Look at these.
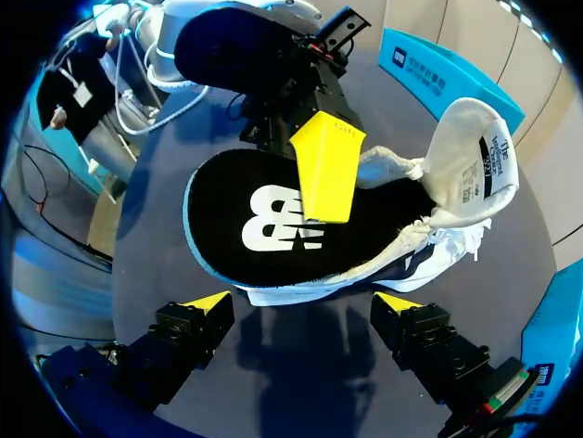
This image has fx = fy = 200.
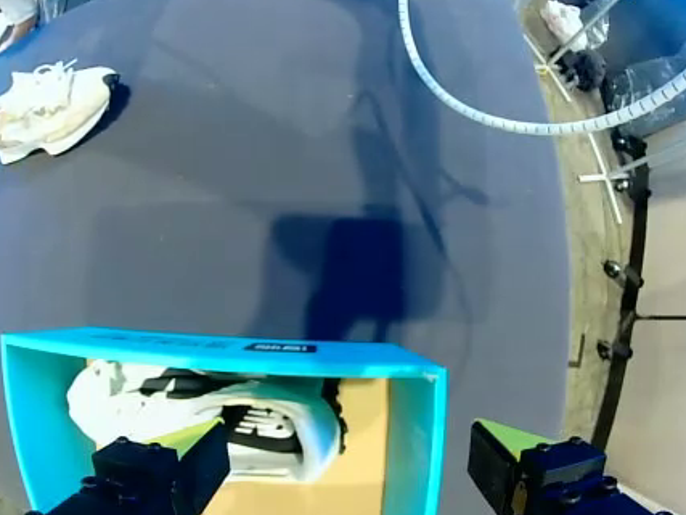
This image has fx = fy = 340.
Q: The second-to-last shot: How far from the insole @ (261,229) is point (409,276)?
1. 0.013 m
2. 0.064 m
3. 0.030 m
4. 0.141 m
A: 4
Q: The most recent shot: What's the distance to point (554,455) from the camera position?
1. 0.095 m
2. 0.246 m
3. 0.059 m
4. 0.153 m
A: 3
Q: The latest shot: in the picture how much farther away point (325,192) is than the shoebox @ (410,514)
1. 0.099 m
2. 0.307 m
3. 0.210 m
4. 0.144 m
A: 4
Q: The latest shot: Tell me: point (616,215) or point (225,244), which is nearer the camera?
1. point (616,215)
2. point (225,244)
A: 2
